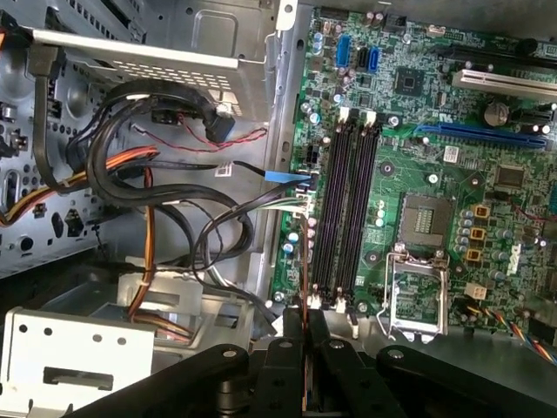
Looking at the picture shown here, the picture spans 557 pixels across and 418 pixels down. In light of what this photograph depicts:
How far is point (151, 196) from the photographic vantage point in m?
0.217

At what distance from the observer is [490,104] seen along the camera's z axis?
274 millimetres

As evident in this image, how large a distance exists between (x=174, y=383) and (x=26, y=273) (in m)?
0.162

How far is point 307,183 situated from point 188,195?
0.087m

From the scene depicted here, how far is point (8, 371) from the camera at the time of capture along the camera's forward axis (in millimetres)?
140

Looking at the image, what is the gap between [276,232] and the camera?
11.57 inches

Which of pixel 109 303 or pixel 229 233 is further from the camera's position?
pixel 229 233

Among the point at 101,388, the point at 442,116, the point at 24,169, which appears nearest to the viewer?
the point at 101,388

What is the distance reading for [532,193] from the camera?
28.9 centimetres

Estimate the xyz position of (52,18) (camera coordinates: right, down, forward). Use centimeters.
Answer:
(-11.6, -9.9, 17.4)

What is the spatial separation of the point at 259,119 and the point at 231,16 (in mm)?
93

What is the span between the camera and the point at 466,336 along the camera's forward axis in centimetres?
30.4

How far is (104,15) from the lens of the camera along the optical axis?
0.713ft

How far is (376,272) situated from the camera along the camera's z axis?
0.955 feet

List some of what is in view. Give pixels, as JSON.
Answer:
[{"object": "ram", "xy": [305, 292]}]

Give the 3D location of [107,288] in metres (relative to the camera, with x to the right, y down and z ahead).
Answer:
(-0.126, 0.056, 0.251)

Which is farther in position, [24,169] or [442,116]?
[442,116]

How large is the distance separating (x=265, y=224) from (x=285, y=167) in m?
0.051
